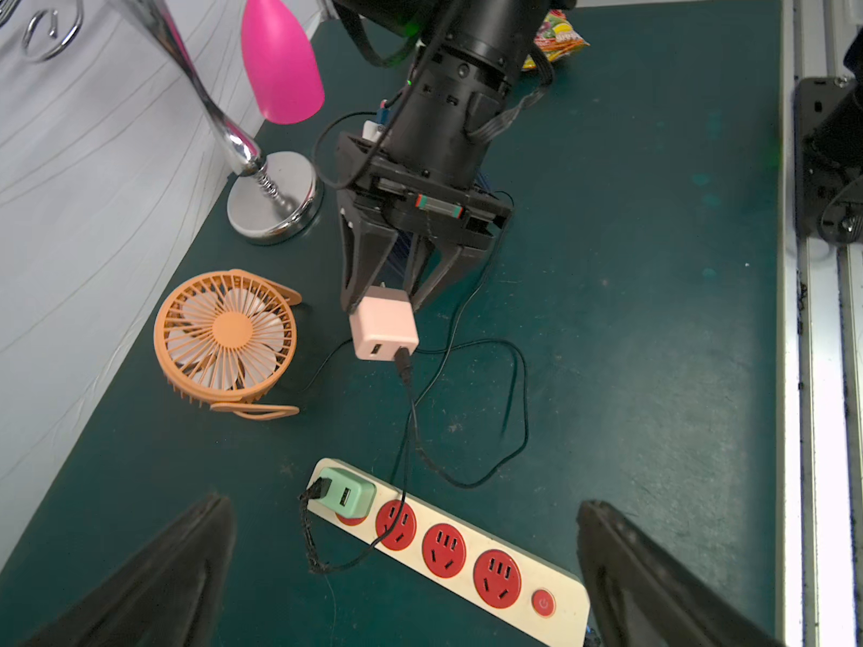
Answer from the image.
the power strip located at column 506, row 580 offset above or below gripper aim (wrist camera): down: 213 mm
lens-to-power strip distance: 282 mm
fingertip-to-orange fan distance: 317 mm
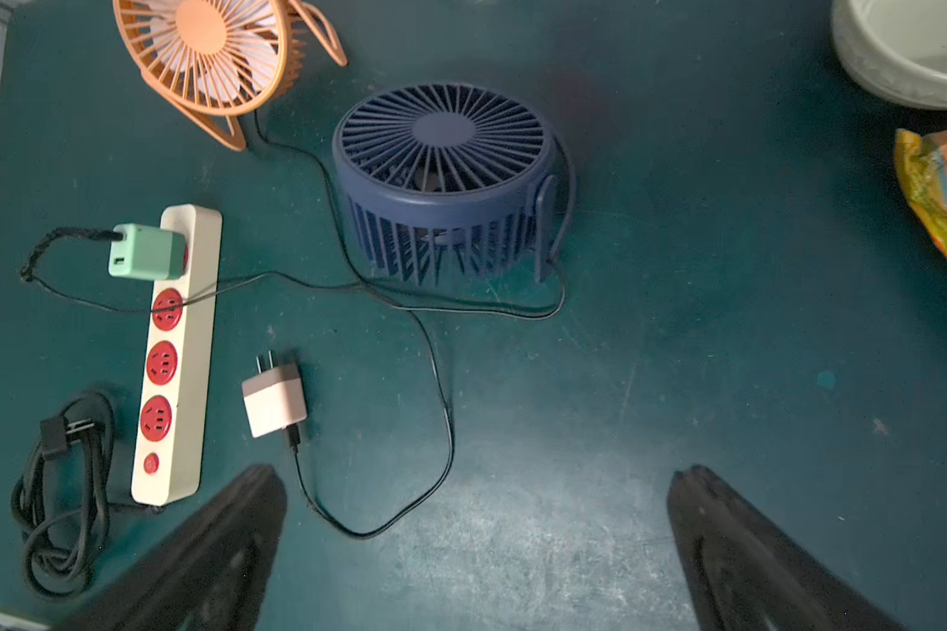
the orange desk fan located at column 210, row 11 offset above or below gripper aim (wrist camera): up: 107 mm
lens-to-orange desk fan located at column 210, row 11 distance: 321 mm
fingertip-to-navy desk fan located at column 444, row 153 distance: 170 mm
